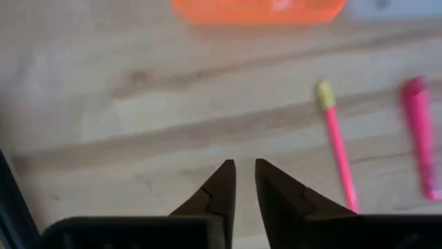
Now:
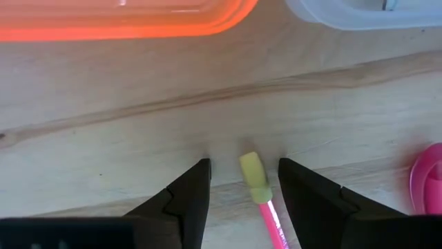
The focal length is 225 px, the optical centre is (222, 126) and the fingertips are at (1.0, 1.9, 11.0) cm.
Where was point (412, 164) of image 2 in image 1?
[404, 90]
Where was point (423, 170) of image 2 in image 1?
[410, 93]
